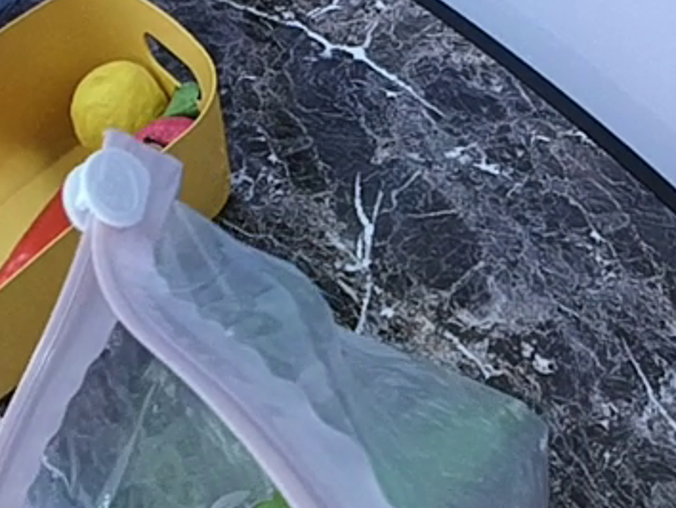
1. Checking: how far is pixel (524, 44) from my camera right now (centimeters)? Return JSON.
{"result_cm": 54.2}
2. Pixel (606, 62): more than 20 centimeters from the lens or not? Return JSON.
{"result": true}
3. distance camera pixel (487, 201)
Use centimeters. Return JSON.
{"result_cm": 47.1}
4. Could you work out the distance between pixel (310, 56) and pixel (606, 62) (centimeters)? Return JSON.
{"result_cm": 24.9}
